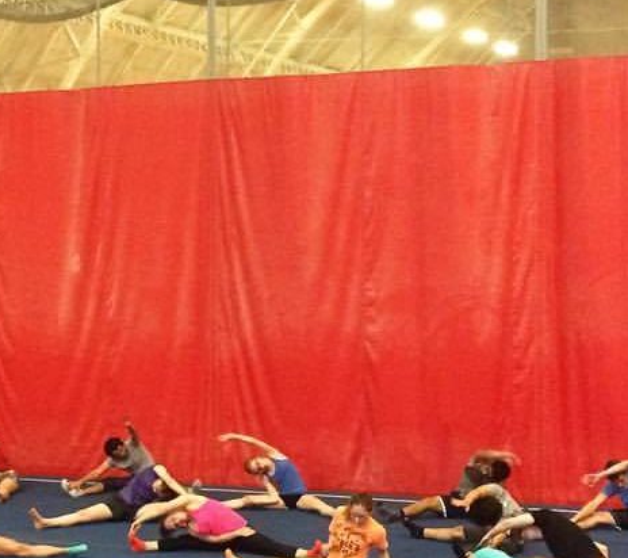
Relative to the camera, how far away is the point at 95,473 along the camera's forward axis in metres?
12.7

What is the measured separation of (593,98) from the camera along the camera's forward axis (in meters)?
12.9

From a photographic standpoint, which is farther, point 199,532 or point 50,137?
point 50,137

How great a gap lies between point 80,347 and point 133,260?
44.2 inches

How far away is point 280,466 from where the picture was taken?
12530 mm

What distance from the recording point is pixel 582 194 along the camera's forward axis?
12853 mm

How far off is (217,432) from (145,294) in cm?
167

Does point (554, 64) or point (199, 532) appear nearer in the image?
point (199, 532)

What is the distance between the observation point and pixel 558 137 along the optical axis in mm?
12929

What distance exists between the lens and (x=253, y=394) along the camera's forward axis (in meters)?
13.6

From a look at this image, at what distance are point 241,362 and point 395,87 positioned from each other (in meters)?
3.14

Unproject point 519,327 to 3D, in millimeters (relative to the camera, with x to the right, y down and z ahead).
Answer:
(1920, 466, 12889)

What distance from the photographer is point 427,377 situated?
517 inches

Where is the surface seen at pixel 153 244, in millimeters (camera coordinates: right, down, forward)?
(-1709, -371, 14120)

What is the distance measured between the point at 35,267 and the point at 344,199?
360cm

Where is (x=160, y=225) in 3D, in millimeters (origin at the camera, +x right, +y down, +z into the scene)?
(-1634, -571, 14105)

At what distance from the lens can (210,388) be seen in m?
13.8

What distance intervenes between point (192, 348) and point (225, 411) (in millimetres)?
743

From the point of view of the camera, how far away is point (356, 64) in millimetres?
13742

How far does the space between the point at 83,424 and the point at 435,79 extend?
515 cm

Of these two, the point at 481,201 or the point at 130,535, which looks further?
the point at 481,201
